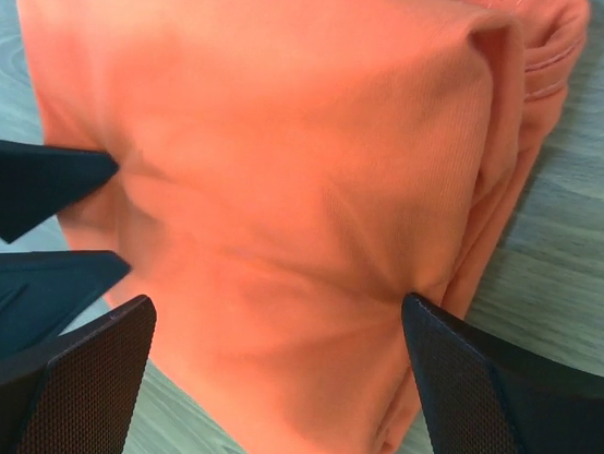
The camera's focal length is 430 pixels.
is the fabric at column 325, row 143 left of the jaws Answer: No.
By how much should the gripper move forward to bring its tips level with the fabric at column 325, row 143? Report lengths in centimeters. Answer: 2.5 cm forward.
